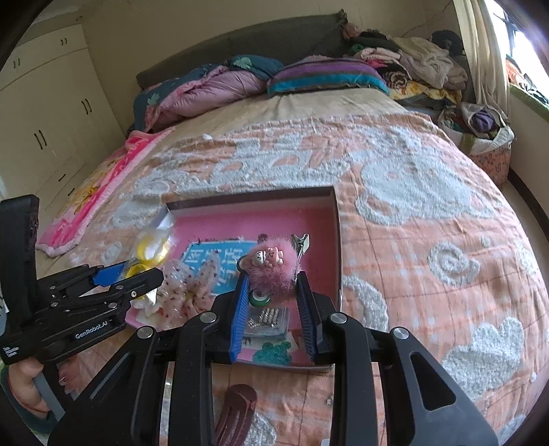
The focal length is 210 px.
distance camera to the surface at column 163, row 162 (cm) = 61.8
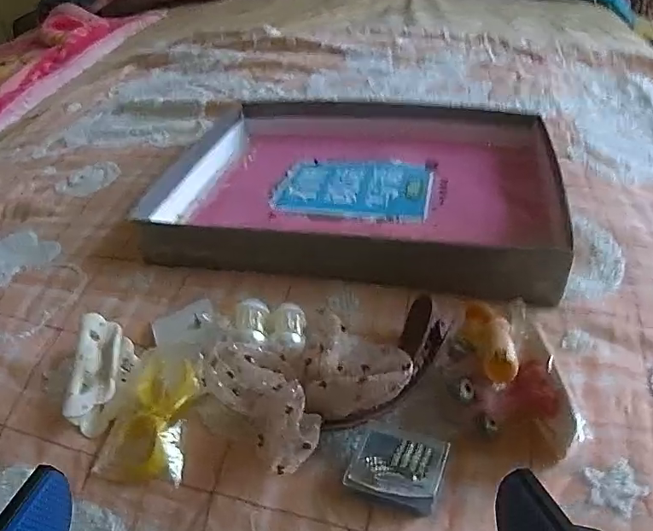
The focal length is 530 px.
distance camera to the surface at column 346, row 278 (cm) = 34.0
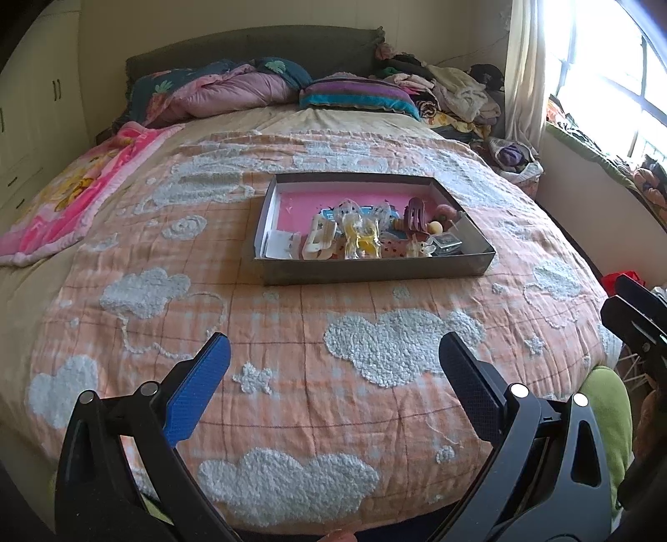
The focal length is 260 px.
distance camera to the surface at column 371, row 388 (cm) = 21.1
